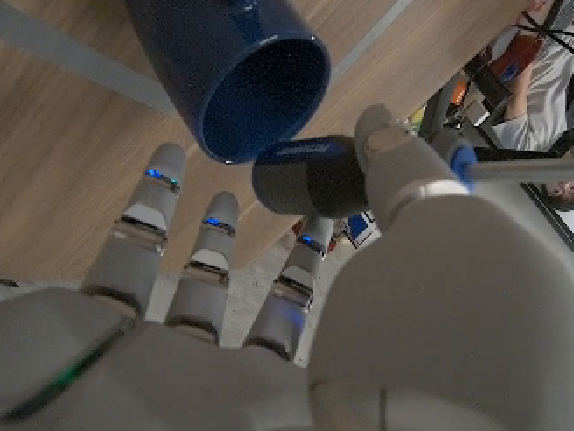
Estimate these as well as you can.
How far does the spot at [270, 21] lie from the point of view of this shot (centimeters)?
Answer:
Roughly 18.7 cm from the viewpoint.
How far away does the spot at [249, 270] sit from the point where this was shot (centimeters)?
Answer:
Looks like 76.0 cm.
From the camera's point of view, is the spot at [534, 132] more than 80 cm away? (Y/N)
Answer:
Y.
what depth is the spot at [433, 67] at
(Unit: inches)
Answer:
Approximately 21.6 in.
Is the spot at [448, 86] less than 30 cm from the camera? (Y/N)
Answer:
N.
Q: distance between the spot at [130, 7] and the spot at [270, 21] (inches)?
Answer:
Approximately 3.5 in.
